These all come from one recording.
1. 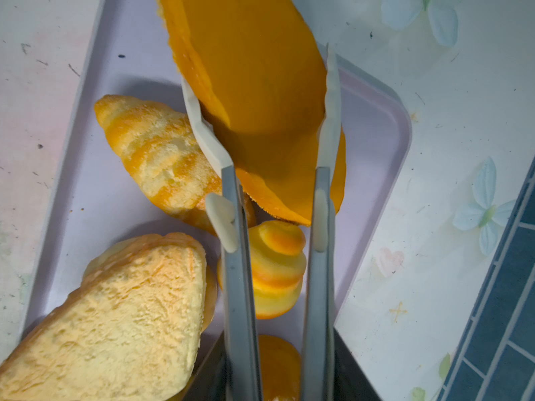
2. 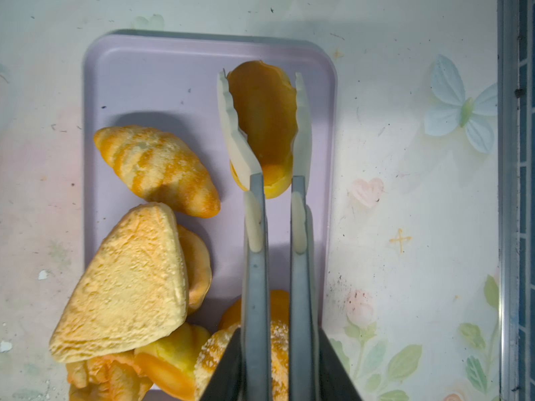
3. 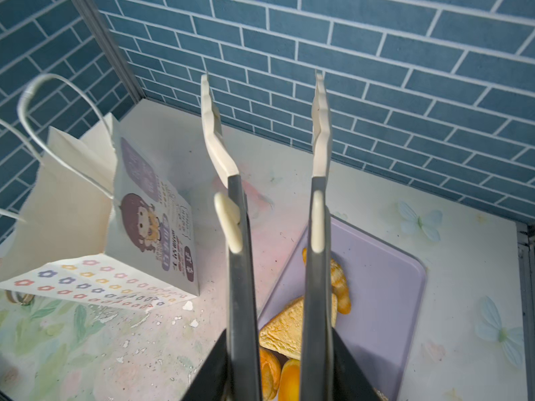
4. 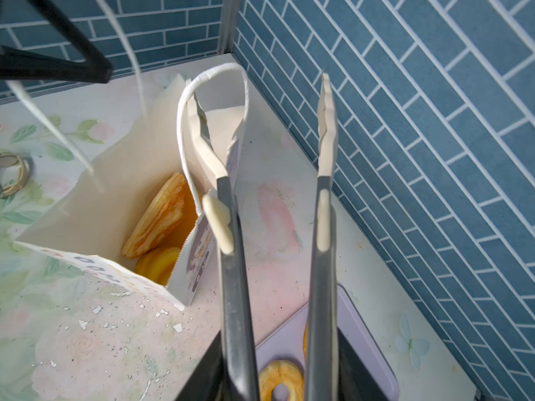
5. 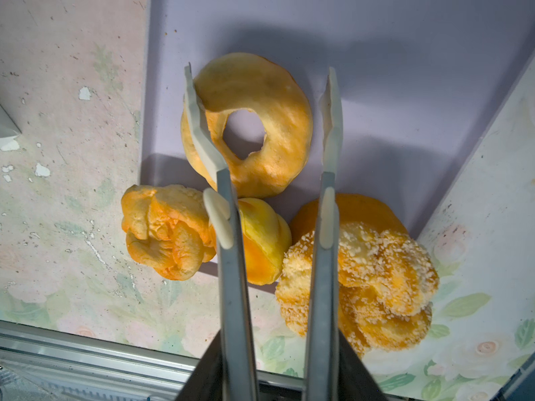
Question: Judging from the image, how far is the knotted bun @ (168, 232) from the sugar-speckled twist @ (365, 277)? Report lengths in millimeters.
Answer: 163

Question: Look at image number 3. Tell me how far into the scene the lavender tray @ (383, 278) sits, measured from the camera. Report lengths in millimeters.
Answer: 475

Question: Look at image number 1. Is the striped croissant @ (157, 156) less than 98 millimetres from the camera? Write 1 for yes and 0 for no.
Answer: 0

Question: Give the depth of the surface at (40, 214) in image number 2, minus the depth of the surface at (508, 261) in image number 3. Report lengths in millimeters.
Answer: -210

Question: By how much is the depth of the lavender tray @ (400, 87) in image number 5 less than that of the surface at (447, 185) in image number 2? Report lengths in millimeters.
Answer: 77

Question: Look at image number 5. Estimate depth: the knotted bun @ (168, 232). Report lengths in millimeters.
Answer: 201

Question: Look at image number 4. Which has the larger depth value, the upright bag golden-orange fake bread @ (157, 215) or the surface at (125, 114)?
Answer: surface at (125, 114)

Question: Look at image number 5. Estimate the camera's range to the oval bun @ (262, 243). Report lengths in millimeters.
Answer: 167

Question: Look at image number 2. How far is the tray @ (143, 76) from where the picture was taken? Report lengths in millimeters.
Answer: 260

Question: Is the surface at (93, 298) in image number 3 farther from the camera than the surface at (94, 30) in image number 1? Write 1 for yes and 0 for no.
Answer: 1

